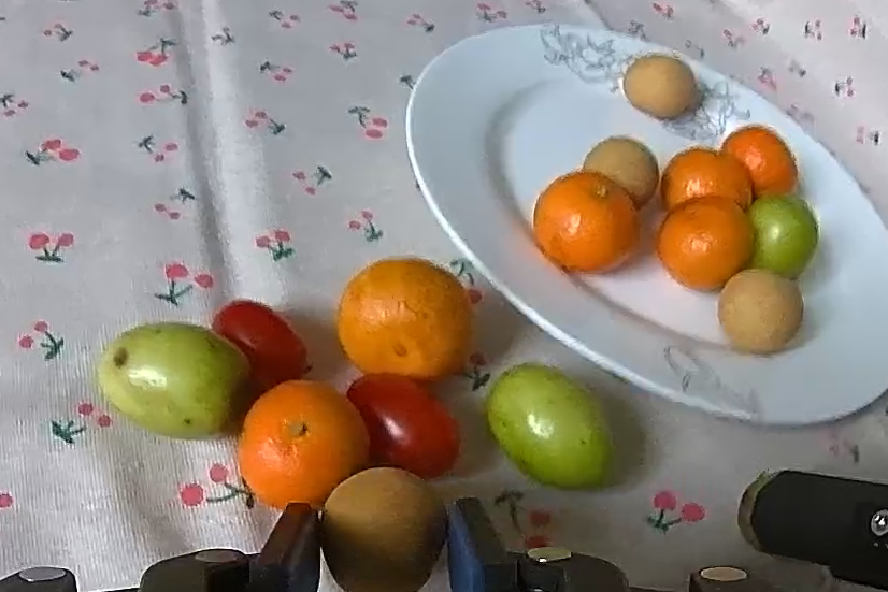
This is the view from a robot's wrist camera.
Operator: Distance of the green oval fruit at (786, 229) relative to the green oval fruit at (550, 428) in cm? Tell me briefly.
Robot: Around 12.3 cm, point to point.
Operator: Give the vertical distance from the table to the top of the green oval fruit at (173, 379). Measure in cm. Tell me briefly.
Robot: It reaches 2.3 cm.
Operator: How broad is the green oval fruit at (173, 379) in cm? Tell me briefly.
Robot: I'd put it at 2.6 cm.
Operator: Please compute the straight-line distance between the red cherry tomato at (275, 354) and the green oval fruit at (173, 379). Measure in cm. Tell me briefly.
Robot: approx 3.0 cm
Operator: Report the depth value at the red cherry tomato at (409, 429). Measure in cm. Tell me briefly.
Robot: Depth: 18.8 cm.
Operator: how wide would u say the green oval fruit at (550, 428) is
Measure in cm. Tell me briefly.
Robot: Around 2.9 cm across.
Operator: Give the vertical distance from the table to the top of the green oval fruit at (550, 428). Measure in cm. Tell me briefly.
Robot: It reaches 2.3 cm.
